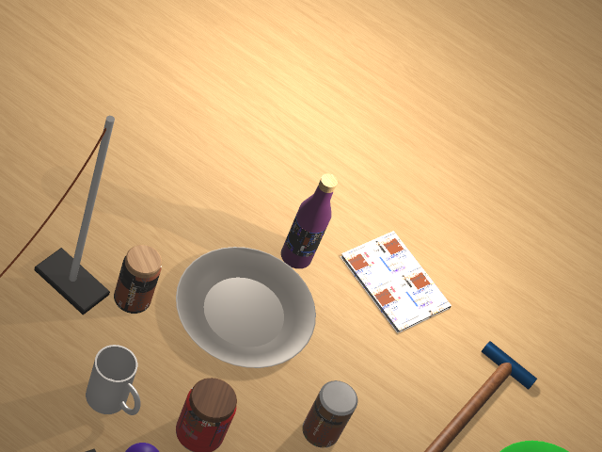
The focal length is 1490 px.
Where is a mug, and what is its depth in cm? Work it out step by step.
Position in the image: (111, 391)
Endpoints: (89, 379), (133, 379)
Size in pixels = 133 − 89 = 44 px
Real size ≈ 7.5 cm
Depth = focal length × real size ÷ size in pixels = 1490 × 7.5 ÷ 44 = 254.0 cm
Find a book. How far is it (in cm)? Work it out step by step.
Position in the image: (395, 282)
Endpoints: (367, 243), (424, 319)
Size in pixels = √((424 − 367)² + (319 − 243)²) = 95 px
Real size ≈ 18.7 cm
Depth = focal length × real size ÷ size in pixels = 1490 × 18.7 ÷ 95 = 293.3 cm
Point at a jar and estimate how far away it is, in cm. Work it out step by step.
Position in the image: (137, 279)
Endpoints: (120, 274), (155, 284)
Size in pixels = √((155 − 120)² + (284 − 274)²) = 36 px
Real size ≈ 6.2 cm
Depth = focal length × real size ÷ size in pixels = 1490 × 6.2 ÷ 36 = 256.6 cm
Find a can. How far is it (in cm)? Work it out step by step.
Position in the image: (329, 413)
Endpoints: (312, 405), (346, 423)
Size in pixels = √((346 − 312)² + (423 − 405)²) = 38 px
Real size ≈ 6.4 cm
Depth = focal length × real size ÷ size in pixels = 1490 × 6.4 ÷ 38 = 250.9 cm
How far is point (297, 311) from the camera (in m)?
2.678
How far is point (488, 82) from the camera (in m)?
3.171
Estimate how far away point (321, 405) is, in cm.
245.3
